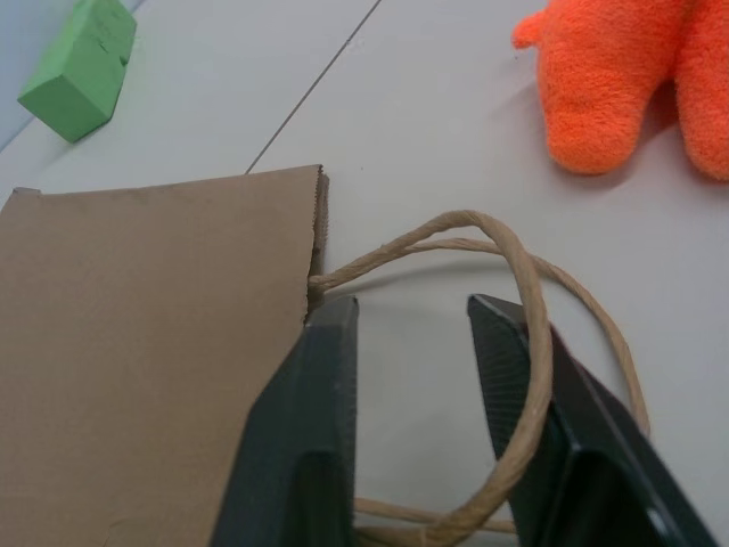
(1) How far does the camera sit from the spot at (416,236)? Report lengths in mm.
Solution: 137 millimetres
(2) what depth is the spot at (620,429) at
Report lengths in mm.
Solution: 60 millimetres
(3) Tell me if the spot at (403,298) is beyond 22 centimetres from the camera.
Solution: no
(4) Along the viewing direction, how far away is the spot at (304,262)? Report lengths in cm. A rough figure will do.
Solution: 17 centimetres
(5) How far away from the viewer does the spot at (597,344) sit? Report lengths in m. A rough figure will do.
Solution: 0.12 metres
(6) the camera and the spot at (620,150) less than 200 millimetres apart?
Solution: yes
